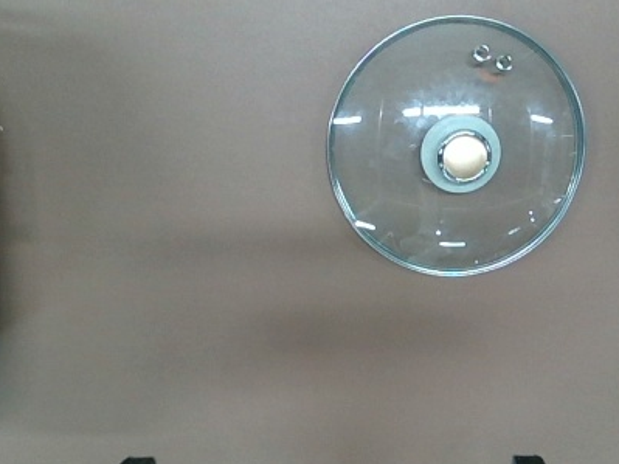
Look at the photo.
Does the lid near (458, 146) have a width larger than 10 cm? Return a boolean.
true
